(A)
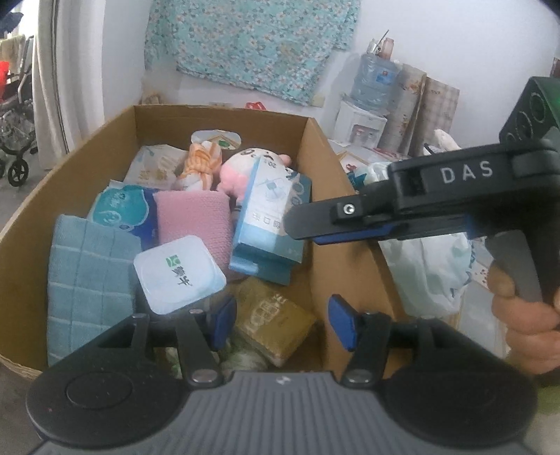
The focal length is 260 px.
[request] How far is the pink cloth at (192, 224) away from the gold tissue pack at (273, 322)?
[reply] about 137mm
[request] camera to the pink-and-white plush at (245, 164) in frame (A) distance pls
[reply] about 332mm
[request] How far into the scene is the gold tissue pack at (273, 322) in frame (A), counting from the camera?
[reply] about 222mm
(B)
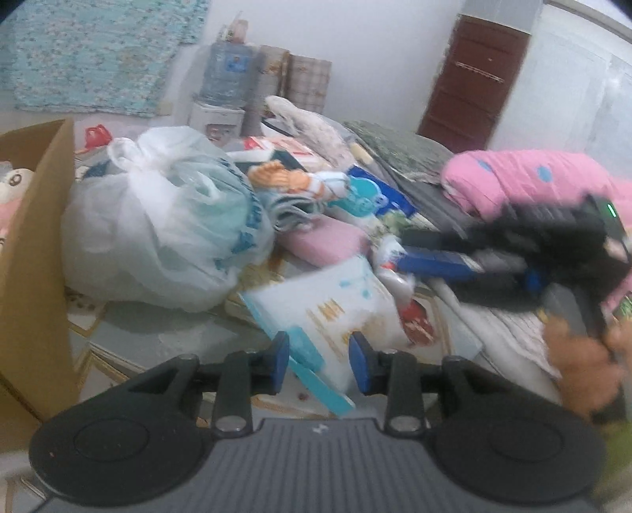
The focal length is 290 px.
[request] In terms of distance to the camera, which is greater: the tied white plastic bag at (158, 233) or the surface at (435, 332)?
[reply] the surface at (435, 332)
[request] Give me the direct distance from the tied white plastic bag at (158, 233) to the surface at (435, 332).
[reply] about 295mm
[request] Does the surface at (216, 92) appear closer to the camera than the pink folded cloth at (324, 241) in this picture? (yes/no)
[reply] no
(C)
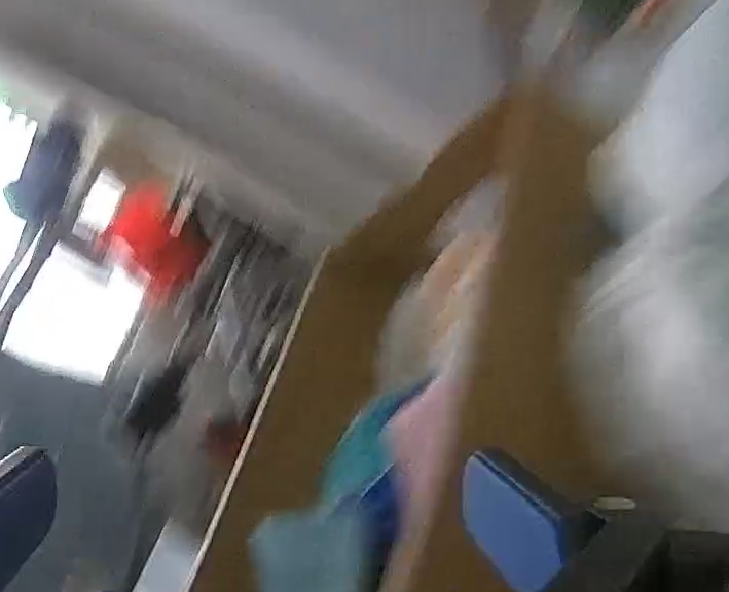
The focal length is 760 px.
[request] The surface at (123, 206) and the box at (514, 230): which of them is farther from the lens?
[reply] the surface at (123, 206)
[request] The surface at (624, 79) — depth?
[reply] about 601mm
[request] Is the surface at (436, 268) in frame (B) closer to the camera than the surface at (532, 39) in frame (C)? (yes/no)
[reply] yes
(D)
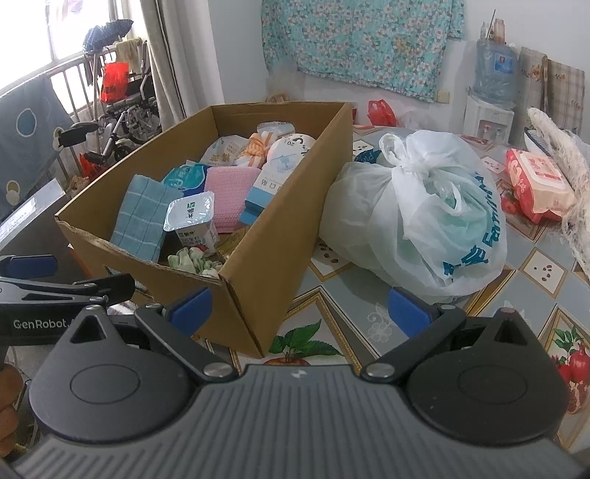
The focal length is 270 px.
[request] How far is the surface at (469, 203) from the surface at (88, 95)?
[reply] about 2703mm
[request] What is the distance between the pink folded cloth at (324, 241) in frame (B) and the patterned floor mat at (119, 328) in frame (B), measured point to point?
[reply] about 232mm
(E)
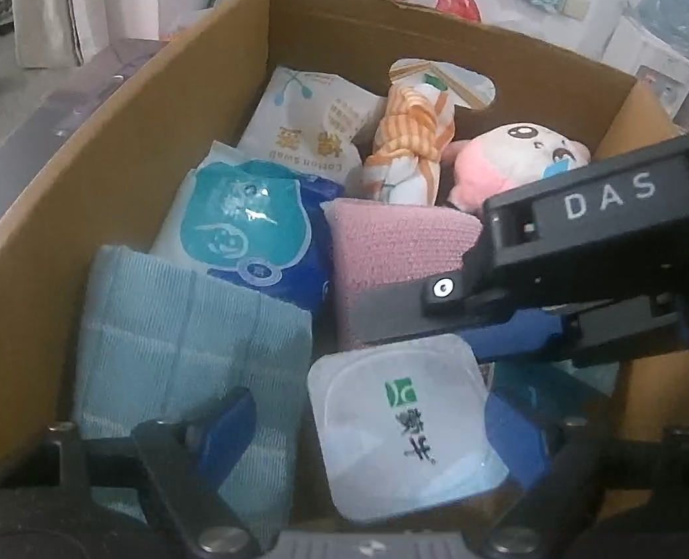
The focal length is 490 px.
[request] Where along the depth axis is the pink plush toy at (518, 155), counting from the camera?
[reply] about 283mm
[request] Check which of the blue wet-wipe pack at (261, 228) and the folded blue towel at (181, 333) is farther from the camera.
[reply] the blue wet-wipe pack
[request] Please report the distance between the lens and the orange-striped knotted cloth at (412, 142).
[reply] about 314mm
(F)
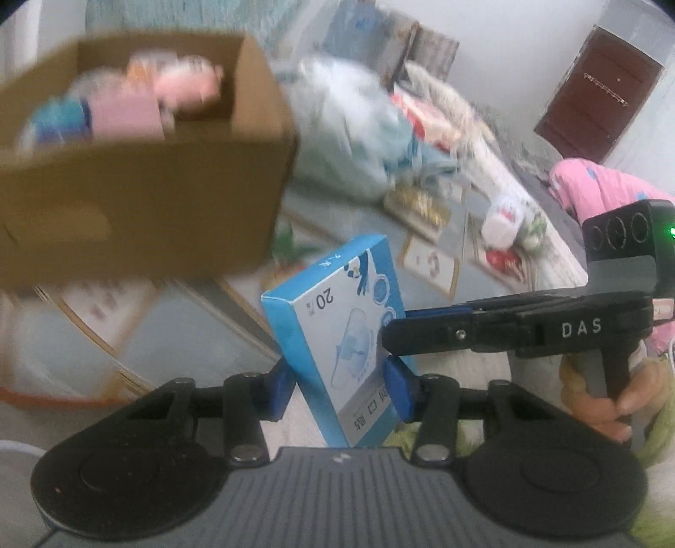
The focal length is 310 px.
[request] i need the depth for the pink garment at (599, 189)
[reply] about 605mm
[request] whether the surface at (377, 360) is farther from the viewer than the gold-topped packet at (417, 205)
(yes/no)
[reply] no
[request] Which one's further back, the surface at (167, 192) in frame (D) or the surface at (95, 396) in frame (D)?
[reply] the surface at (167, 192) in frame (D)
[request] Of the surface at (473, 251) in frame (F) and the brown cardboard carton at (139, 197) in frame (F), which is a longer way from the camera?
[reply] the surface at (473, 251) in frame (F)
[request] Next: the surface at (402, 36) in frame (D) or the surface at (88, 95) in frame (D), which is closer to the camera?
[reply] the surface at (402, 36) in frame (D)
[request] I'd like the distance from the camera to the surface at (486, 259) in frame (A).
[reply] about 400mm
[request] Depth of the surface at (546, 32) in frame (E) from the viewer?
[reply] about 1560mm
